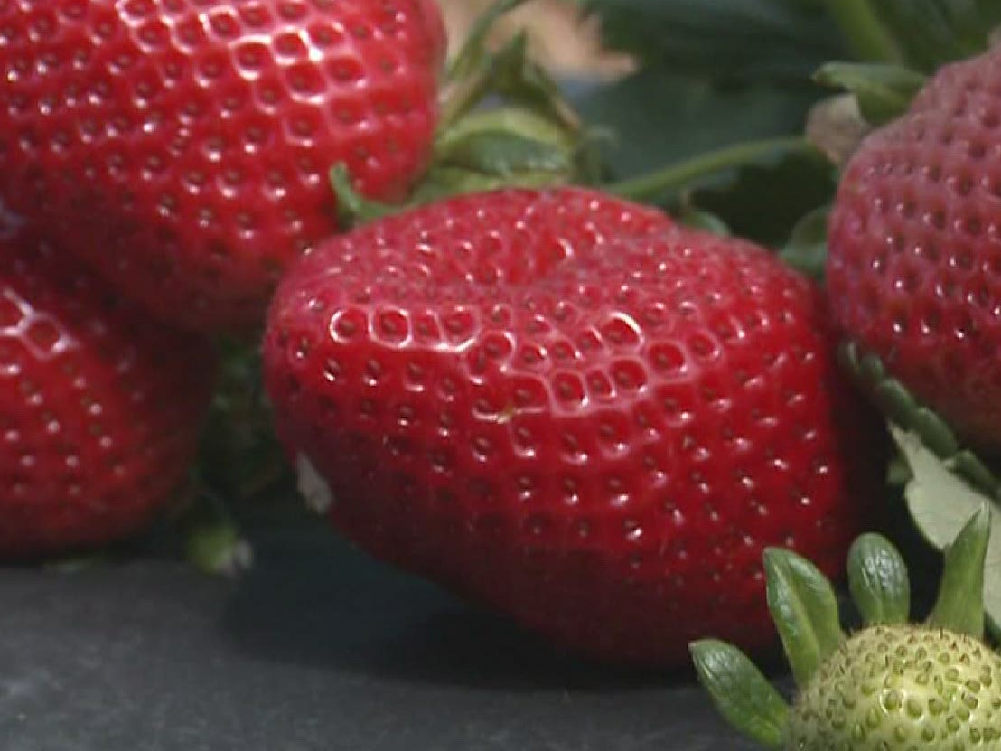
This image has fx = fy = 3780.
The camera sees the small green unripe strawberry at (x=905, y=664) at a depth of 24.9 cm.
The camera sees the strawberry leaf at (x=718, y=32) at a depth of 36.2 cm.
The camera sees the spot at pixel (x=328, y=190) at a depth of 30.4 cm.
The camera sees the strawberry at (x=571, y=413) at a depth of 27.7 cm.
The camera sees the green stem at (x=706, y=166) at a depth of 31.9 cm.
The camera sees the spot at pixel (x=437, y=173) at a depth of 31.2 cm.
